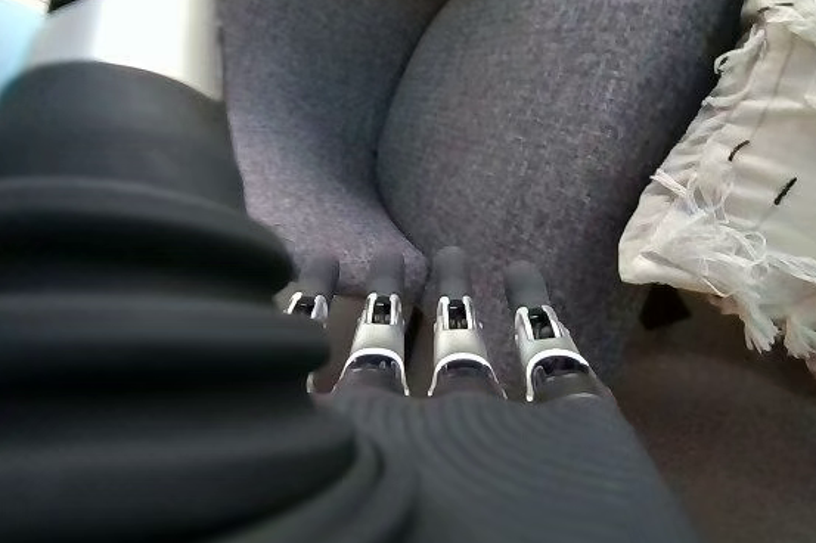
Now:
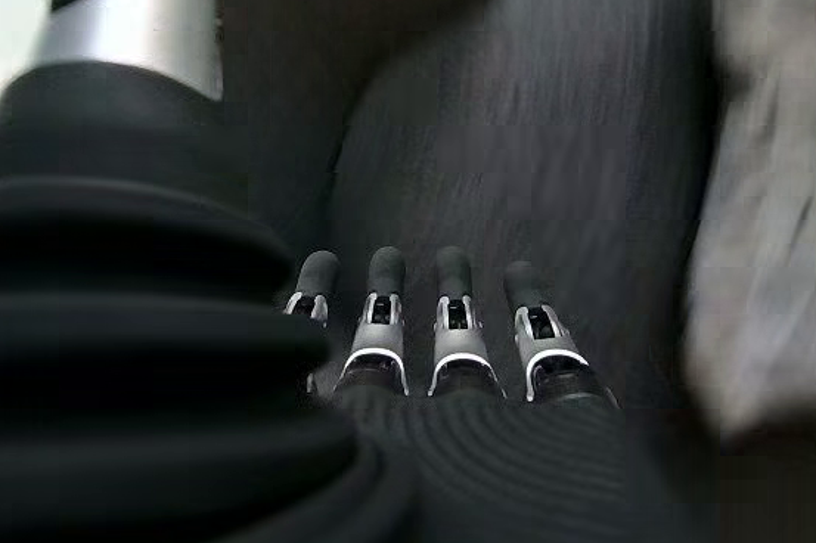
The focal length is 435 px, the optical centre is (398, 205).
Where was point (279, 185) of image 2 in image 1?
[355, 67]
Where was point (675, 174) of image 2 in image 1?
[680, 72]
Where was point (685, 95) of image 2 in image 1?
[709, 7]
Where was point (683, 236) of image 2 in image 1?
[674, 124]
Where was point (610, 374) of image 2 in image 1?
[583, 215]
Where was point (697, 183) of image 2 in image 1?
[699, 84]
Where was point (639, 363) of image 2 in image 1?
[608, 212]
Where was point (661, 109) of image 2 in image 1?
[684, 16]
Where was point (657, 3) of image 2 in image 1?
out of view
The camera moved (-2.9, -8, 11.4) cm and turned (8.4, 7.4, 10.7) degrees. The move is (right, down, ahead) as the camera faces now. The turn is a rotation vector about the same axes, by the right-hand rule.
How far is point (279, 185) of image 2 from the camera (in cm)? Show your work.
Same point in image 1: (355, 67)
Lens distortion: small
Corrected for the turn = (355, 67) rotated by (-8.4, -7.4, -10.7) degrees = (281, 147)
Shift in y = 147 − 185 = -38 px
Pixels from centre = 147 − 205 = -58 px
Depth = (focal length × move down − pixels from centre × move ahead) ÷ shift = (435 × (-8) − (-58) × 11.4) ÷ (-38) = (-3480 − (-661.2)) ÷ (-38) = -2818.8 ÷ (-38) = 74.2 cm
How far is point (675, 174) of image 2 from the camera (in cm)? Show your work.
Same point in image 1: (680, 72)
Lens distortion: small
Corrected for the turn = (680, 72) rotated by (-8.4, -7.4, -10.7) degrees = (577, 106)
Shift in x = 577 − 675 = -98 px
Pixels from centre = 577 − 398 = 179 px
Depth = (focal length × move right − pixels from centre × move ahead) ÷ shift = (435 × (-2.9) − 179 × 11.4) ÷ (-98) = (-1261.5 − 2040.6) ÷ (-98) = -3302.1 ÷ (-98) = 33.7 cm
